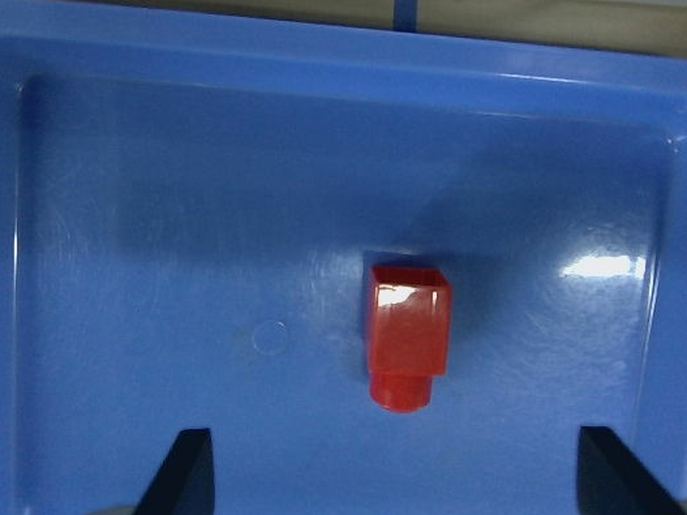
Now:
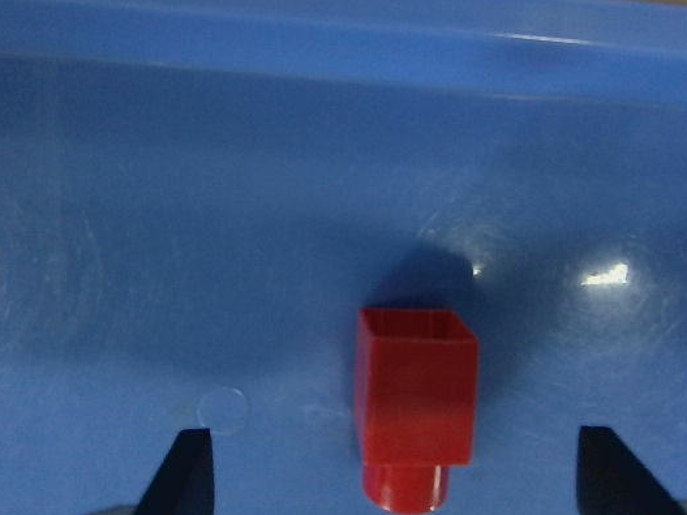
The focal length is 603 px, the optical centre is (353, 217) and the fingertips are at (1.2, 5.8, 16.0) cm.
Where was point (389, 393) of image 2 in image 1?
[388, 322]
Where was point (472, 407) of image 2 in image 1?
[447, 334]
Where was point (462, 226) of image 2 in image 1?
[449, 206]
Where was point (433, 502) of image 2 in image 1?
[420, 403]
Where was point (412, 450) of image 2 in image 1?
[404, 363]
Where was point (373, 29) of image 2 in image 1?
[382, 67]
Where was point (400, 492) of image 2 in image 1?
[396, 394]
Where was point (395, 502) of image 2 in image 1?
[392, 402]
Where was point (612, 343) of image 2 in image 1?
[562, 298]
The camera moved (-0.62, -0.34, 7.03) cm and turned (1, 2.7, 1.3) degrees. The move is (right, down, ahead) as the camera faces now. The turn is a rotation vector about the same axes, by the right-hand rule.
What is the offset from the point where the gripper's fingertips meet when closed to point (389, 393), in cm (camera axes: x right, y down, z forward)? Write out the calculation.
Same point in image 1: (388, 322)
Lens distortion: small
Corrected for the turn = (388, 322) rotated by (-1, -2.7, -1.3) degrees = (362, 332)
Disparity in y = 332 - 393 = -61 px
Pixels from centre = 332 - 217 = 115 px
Depth = (focal length * move down - pixels from centre * move ahead) / disparity = (603 * (-0.34) - 115 * 7.03) / (-61) = (-205.02 - 808.45) / (-61) = -1013.47 / (-61) = 16.6 cm
Right of the camera = (x - centre x) * depth / focal length = (389 - 353) * 16.6 / 603 = 1.0 cm
Down from the camera = (y - centre y) * depth / focal length = (393 - 217) * 16.6 / 603 = 4.8 cm
From the fingertips = (right, down, depth) - fingertips = (1.0, 4.8, 16.6) - (1.2, 5.8, 16.0) = (-0.2, -1.0, 0.6) cm
Would closing now pinch that exact spot? maybe
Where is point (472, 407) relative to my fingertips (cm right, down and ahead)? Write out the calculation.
Same point in image 1: (447, 334)
Lens distortion: small
Corrected for the turn = (447, 334) rotated by (-1, -2.7, -1.3) degrees = (421, 342)
Disparity in y = 342 - 407 = -65 px
Pixels from centre = 342 - 217 = 125 px
Depth = (focal length * move down - pixels from centre * move ahead) / disparity = (603 * (-0.34) - 125 * 7.03) / (-65) = (-205.02 - 878.75) / (-65) = -1083.77 / (-65) = 16.7 cm
Right of the camera = (x - centre x) * depth / focal length = (472 - 353) * 16.7 / 603 = 3.3 cm
Down from the camera = (y - centre y) * depth / focal length = (407 - 217) * 16.7 / 603 = 5.3 cm
From the fingertips = (right, down, depth) - fingertips = (3.3, 5.3, 16.7) - (1.2, 5.8, 16.0) = (2.1, -0.5, 0.7) cm
Would closing now pinch that exact spot? maybe
